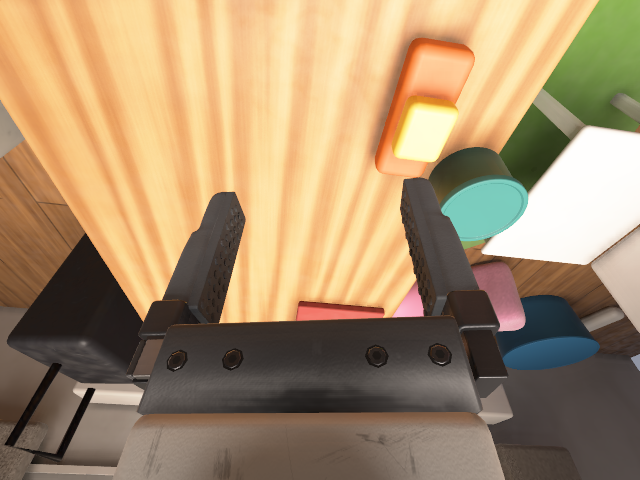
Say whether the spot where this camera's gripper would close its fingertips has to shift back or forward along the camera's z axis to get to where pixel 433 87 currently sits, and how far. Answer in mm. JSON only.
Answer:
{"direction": "forward", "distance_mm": 159}

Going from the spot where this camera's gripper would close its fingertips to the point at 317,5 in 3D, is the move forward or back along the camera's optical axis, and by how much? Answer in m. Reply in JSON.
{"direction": "forward", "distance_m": 0.142}

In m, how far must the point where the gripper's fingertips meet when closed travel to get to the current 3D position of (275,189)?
0.309

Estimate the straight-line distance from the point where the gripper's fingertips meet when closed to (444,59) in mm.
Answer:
231

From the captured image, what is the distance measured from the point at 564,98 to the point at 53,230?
193.8cm

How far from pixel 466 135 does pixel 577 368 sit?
2537mm

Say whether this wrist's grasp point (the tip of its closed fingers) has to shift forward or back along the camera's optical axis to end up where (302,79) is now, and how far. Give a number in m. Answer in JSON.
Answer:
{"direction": "forward", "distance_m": 0.189}

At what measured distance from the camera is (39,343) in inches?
34.19

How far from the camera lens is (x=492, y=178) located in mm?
325

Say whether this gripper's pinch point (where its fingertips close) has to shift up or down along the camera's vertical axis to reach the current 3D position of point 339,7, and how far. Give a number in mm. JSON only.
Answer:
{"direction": "up", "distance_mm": 193}

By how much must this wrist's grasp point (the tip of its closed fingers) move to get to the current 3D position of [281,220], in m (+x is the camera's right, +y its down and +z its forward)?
(-0.060, -0.013, 0.343)

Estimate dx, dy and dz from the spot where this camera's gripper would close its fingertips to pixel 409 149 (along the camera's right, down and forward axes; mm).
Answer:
(92, -75, 179)

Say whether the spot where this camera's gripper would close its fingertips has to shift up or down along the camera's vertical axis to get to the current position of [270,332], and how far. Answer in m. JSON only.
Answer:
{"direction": "down", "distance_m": 0.039}

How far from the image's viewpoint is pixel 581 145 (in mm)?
618

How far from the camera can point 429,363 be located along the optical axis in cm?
6.2

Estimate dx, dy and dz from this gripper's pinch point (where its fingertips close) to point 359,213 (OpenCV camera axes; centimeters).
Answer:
(6.0, -2.3, 32.9)

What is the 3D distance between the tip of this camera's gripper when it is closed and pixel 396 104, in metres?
0.230

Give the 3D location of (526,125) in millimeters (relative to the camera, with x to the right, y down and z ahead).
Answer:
(622, -345, 908)

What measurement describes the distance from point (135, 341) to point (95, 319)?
0.204m

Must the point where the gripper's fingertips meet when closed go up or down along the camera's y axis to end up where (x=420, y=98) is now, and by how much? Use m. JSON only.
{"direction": "up", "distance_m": 0.117}
